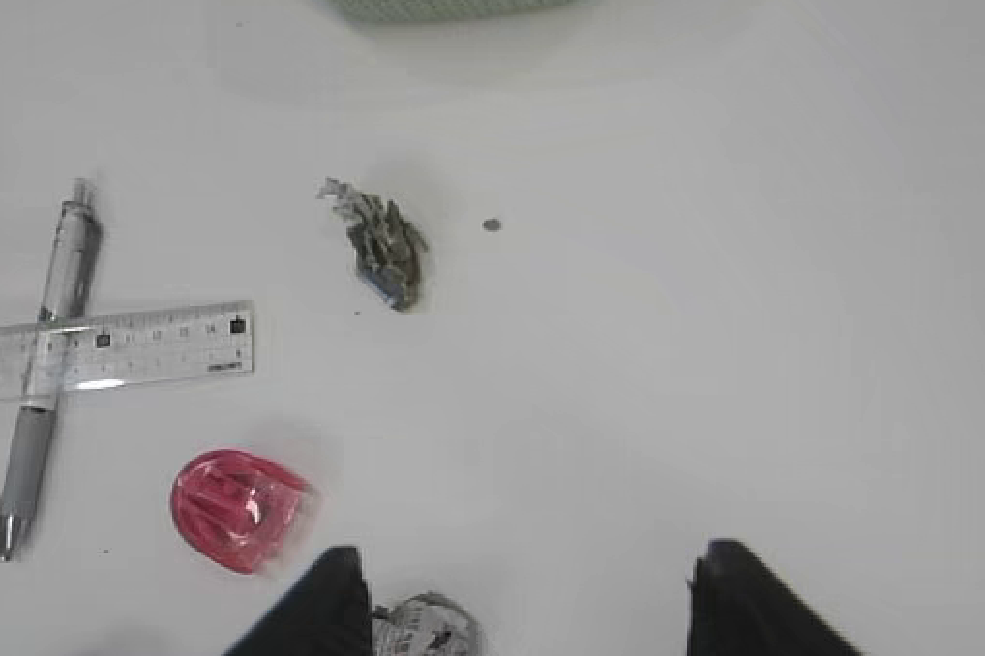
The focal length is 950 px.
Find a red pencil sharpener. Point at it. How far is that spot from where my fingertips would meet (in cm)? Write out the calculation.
Where the fingertips would meet: at (525, 571), depth: about 12.1 cm
Red pencil sharpener: at (235, 504), depth: about 32.7 cm
Forward = object depth - fingertip depth = 32.7 - 12.1 = 20.6 cm
Right of the fingertips: about -10.2 cm
Down from the fingertips: about 2.0 cm
Straight-line distance = sqrt(forward^2 + right^2 + down^2) = sqrt(20.6^2 + (-10.2)^2 + 2.0^2) = 23.1 cm
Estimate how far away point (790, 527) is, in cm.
30.9
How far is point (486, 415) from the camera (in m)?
0.335
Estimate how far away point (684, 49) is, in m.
0.359
